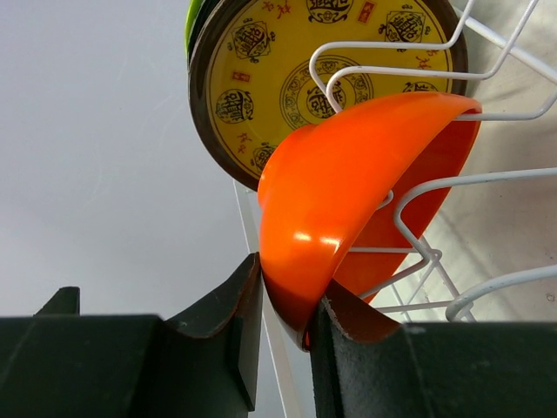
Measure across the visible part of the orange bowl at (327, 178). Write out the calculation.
Actual span ≈ 8.3 cm
Edge pixels: (274, 305), (410, 93)
Apparent span = sqrt((410 - 274)^2 + (305 - 93)^2) = 252 px
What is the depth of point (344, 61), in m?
0.184
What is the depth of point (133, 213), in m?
0.485
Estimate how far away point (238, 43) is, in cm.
17.4
